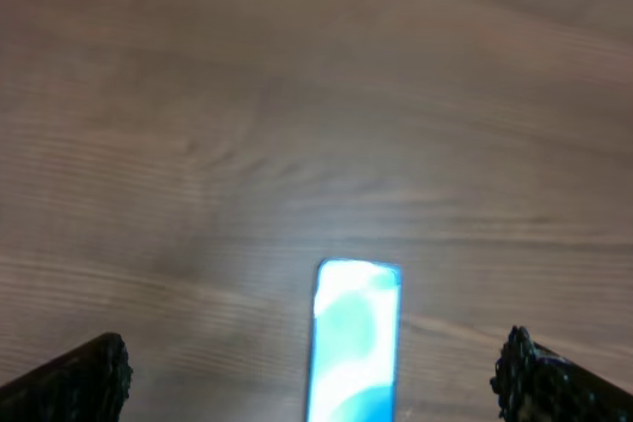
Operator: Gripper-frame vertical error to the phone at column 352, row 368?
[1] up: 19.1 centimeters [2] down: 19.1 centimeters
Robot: [2] down: 19.1 centimeters
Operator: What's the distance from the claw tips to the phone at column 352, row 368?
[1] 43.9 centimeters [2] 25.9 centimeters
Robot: [2] 25.9 centimeters
